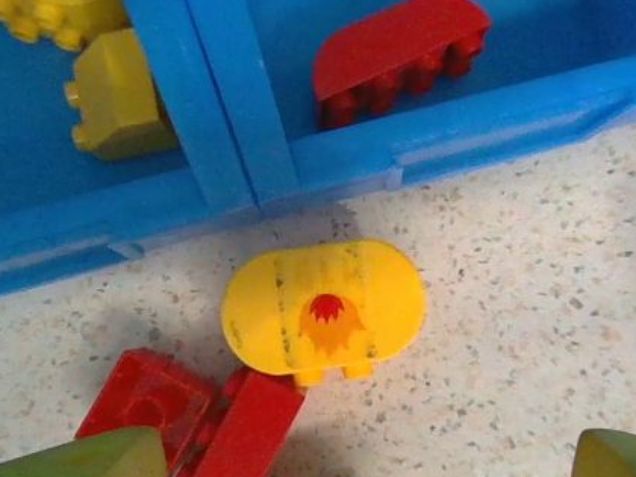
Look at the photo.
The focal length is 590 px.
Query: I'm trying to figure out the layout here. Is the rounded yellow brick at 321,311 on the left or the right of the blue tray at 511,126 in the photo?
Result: left
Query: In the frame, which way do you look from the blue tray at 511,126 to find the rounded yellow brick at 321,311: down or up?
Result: down
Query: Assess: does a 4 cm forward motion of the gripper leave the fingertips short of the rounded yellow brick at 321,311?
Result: yes
